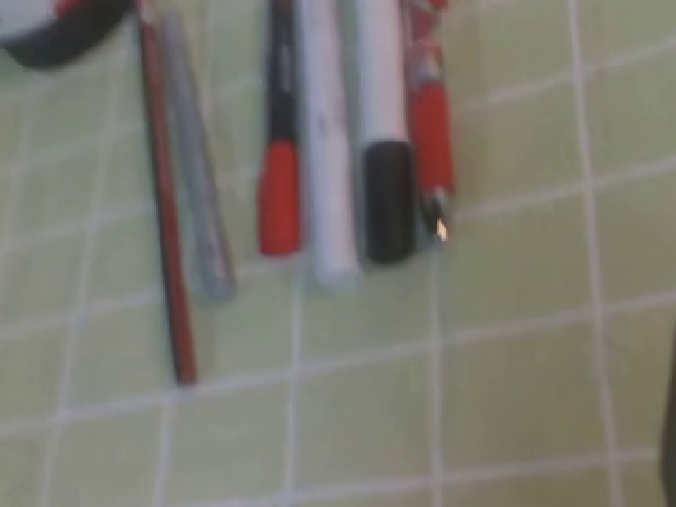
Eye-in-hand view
Prompt: Give the depth of the point at <12, 173> relative to the camera.
A. 6.3 in
B. 10.9 in
C. 18.6 in
D. 31.9 in
Response: C

Prompt: From the camera, how far is the point at <131, 378>?
A. 59.5 in
B. 30.0 in
C. 15.1 in
Response: C

Prompt: If I'm looking through this camera, how far away is the point at <675, 295>?
A. 11.6 in
B. 22.7 in
C. 44.4 in
Response: A

Prompt: What distance is the point at <375, 452> from the camera at?
A. 12.7 in
B. 7.4 in
C. 21.8 in
Response: A

Prompt: In terms of distance to the camera, which is greater: the point at <654, 316> or the point at <319, 133>?
A. the point at <319, 133>
B. the point at <654, 316>
Response: A

Prompt: Estimate the camera's range to the point at <637, 399>.
A. 17.6 in
B. 42.2 in
C. 11.3 in
D. 27.3 in
Response: C

